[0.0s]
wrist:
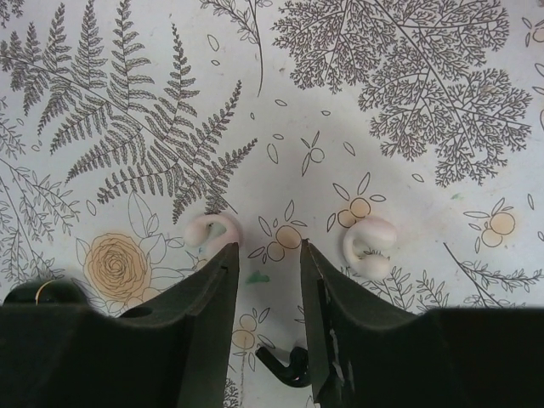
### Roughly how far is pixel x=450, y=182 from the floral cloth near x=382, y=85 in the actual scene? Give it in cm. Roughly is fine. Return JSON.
{"estimate_cm": 5}

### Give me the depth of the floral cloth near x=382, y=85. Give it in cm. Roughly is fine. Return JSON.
{"estimate_cm": 15}

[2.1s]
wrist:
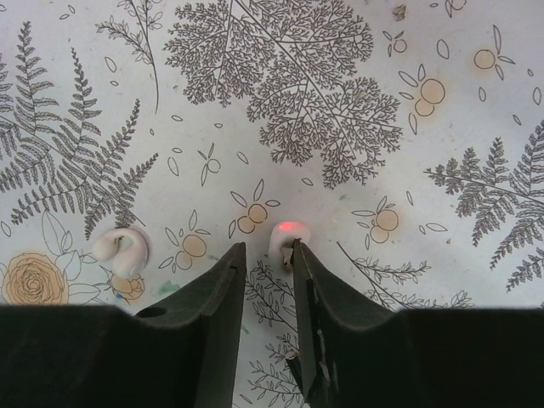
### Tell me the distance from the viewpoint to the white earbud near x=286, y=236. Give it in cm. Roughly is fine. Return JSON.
{"estimate_cm": 16}

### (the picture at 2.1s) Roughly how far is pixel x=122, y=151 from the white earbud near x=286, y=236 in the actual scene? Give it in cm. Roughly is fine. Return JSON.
{"estimate_cm": 9}

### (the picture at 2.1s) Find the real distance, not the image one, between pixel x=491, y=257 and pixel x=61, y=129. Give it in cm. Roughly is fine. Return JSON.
{"estimate_cm": 22}

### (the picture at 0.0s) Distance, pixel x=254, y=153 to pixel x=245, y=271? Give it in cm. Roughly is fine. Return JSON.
{"estimate_cm": 6}

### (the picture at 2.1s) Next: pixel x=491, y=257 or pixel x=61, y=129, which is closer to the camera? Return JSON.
{"estimate": "pixel x=491, y=257"}

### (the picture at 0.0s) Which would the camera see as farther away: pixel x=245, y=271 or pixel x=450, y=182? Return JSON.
{"estimate": "pixel x=245, y=271"}

